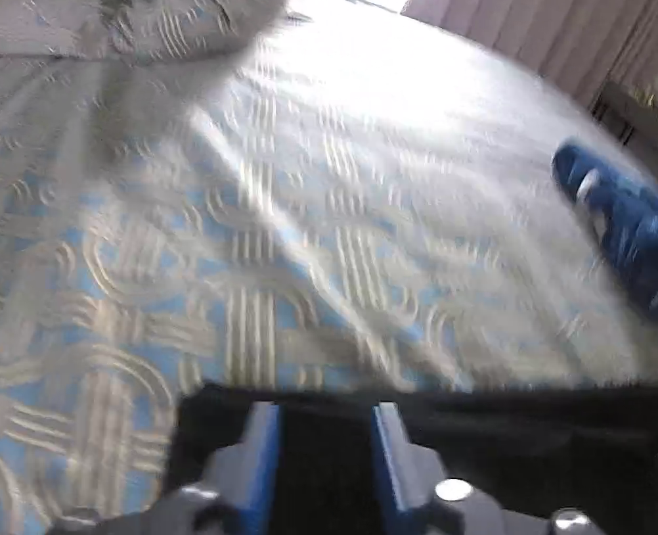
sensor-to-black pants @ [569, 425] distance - 17.5 centimeters
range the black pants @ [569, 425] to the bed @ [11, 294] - 29.8 centimeters
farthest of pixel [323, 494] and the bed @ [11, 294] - The bed @ [11, 294]
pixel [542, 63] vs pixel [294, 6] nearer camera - Pixel [294, 6]
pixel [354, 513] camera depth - 13.0 centimeters
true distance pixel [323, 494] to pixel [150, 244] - 15.2 centimeters
